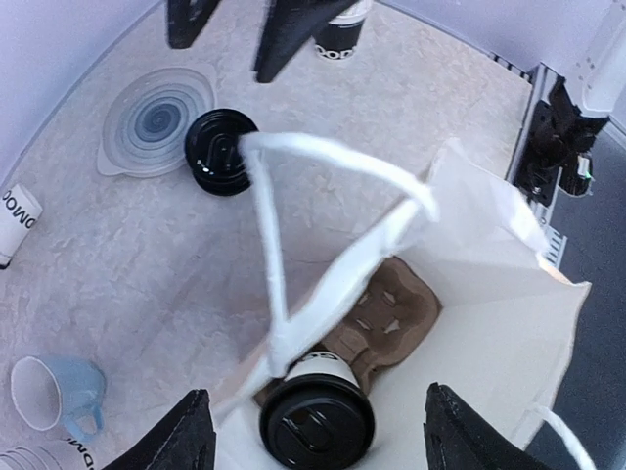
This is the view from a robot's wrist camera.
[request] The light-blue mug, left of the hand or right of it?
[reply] left
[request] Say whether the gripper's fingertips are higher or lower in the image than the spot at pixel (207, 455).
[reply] higher
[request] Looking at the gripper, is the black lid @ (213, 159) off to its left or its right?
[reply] left
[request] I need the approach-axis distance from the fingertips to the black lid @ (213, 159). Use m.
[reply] 0.324
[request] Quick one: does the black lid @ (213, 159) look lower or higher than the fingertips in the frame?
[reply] higher
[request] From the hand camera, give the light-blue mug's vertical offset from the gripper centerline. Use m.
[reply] down: 0.204
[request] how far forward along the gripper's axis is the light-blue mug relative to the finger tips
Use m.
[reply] 0.137
